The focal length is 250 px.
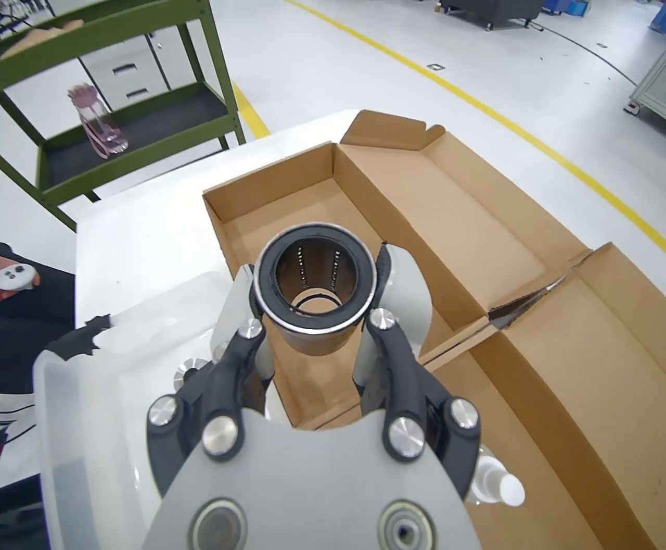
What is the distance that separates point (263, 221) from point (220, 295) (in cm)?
15.4

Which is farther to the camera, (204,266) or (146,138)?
(146,138)

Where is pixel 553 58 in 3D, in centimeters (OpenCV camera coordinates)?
(203.4, -181.0, 193.9)

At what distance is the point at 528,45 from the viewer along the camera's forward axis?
206.8cm

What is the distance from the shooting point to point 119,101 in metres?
1.341

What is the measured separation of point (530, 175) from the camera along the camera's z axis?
1.261m

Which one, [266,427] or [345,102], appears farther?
[345,102]

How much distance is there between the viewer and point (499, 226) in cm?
37.8

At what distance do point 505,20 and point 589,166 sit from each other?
2.058 metres

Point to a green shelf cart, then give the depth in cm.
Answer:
[159,141], 74.4 cm

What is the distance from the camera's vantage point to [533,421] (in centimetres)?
22.8

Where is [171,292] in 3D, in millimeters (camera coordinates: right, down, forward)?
(-147, 28, 238)

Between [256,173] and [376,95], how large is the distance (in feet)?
5.751

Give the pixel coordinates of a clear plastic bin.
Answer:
[74, 396]

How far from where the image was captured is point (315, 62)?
1969mm

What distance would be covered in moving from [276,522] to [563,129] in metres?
2.263

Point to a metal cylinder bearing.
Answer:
[315, 289]

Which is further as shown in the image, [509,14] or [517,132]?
[509,14]

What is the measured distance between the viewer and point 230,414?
2.42 inches

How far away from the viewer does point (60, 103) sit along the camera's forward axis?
1.777 metres
